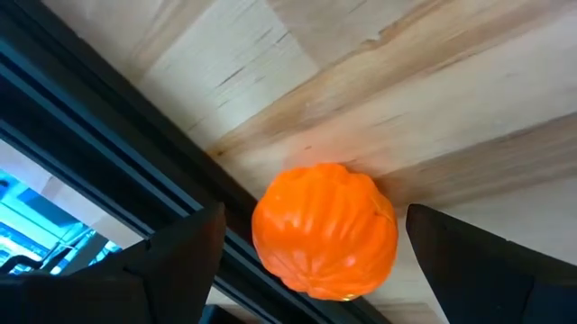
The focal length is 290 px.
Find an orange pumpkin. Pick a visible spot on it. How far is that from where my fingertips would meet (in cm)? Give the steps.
Where the fingertips would meet: at (317, 216), depth ≈ 11.0 cm
Orange pumpkin: at (325, 220), depth ≈ 8.8 cm
Forward = object depth - fingertip depth = 8.8 - 11.0 = -2.2 cm
Right of the fingertips ≈ 0.0 cm
Down from the fingertips ≈ -0.2 cm
Distance = sqrt(forward^2 + right^2 + down^2) = sqrt((-2.2)^2 + 0.0^2 + (-0.2)^2) = 2.2 cm
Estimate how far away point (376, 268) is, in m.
0.092
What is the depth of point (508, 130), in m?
0.083
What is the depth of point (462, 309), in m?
0.078
